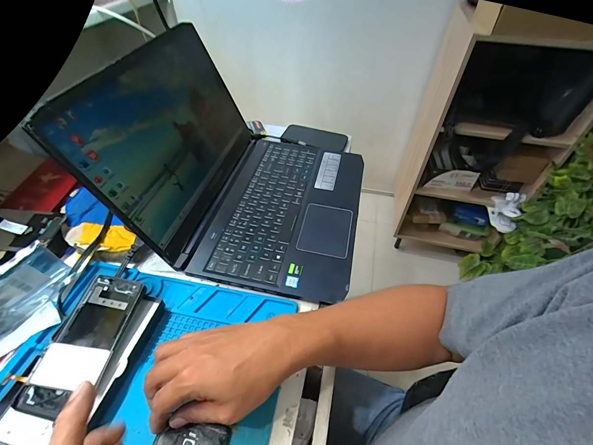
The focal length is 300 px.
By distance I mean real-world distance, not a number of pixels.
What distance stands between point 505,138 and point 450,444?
0.974 m

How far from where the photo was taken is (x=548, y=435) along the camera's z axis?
0.580ft

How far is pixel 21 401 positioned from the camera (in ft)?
1.053

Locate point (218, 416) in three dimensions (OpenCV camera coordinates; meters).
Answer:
(-0.071, 0.177, 0.273)

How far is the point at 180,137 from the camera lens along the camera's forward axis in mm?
487

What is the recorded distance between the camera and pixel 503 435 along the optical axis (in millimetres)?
197

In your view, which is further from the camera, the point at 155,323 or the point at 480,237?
the point at 480,237

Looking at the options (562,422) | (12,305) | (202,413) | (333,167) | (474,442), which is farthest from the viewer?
(333,167)

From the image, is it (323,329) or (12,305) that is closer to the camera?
(323,329)

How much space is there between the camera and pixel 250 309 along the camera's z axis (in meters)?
0.413

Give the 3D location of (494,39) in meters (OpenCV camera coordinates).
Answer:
(0.475, -0.439, 0.717)

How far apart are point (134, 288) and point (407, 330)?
1.131 feet

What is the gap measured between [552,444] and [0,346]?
0.545m

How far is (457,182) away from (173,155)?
1.015 meters

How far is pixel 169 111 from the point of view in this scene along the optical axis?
0.475m

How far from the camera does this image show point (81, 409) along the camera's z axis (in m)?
0.195

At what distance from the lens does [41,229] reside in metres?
0.448

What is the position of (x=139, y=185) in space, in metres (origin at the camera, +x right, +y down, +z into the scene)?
(-0.214, -0.050, 0.408)

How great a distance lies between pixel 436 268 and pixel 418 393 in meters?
0.995

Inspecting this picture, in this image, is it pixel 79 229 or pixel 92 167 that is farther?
pixel 79 229

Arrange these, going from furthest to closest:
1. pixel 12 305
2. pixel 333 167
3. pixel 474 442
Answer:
1. pixel 333 167
2. pixel 12 305
3. pixel 474 442

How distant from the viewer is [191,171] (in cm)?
50.2

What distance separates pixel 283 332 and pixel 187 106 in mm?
413
